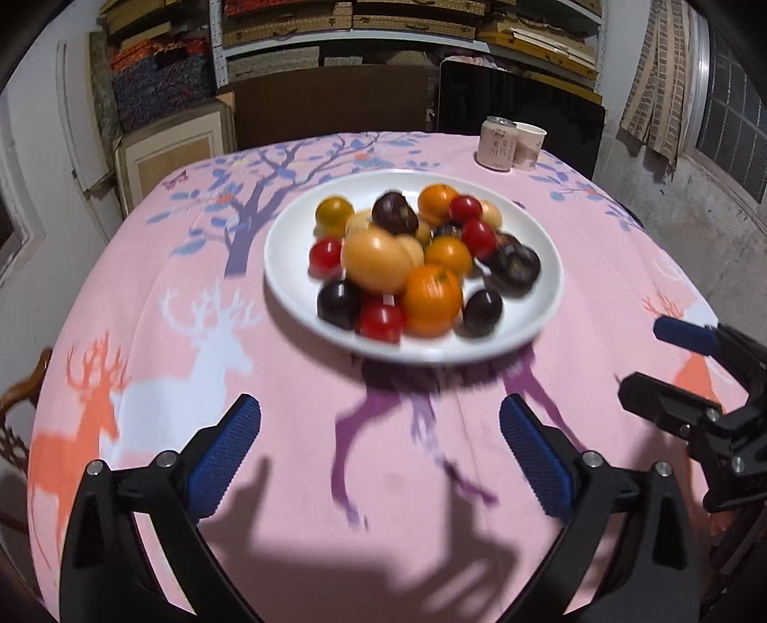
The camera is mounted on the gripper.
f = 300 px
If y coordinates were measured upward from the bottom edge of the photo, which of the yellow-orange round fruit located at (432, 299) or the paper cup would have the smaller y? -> the yellow-orange round fruit
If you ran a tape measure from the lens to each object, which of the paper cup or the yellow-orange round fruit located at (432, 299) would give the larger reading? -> the paper cup
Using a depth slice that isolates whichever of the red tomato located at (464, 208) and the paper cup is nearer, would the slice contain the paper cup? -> no
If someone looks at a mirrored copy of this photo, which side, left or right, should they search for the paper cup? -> left
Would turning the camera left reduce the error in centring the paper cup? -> no
